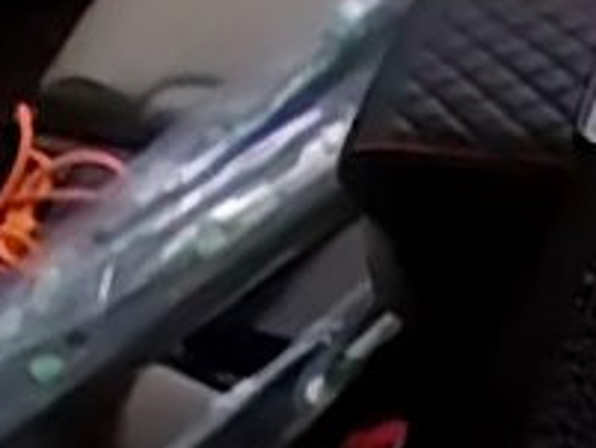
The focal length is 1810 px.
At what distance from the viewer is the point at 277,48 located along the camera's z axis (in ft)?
4.171

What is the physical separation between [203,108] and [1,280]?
0.743 feet

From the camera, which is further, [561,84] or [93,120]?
[93,120]

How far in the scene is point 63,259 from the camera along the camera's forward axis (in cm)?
111.2

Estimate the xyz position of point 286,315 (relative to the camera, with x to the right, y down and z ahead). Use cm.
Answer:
(-0.7, 5.7, 111.5)

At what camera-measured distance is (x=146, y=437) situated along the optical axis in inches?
41.04

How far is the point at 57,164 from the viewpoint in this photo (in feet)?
3.984

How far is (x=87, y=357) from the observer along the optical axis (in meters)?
1.043

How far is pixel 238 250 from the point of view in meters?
1.144

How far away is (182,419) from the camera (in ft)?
3.462

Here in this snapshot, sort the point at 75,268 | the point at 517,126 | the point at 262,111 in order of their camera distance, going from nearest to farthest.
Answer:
the point at 517,126 < the point at 75,268 < the point at 262,111

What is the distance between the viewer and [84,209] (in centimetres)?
113.2

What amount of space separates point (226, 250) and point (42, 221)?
119 millimetres

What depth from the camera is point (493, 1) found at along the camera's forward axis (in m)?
1.056

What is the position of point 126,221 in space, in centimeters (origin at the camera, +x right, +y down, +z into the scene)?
(-10.8, -0.2, 113.7)

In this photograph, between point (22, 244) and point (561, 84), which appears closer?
point (561, 84)

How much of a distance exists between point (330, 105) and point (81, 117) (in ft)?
0.638

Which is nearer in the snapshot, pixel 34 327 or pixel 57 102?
pixel 34 327

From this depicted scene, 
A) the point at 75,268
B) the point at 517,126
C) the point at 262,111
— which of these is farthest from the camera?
the point at 262,111

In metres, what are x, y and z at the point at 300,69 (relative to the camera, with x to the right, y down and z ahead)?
(0.002, -0.106, 1.250)

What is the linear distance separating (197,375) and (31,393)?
109 mm

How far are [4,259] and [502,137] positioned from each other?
345mm

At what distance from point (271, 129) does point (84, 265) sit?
0.183 m
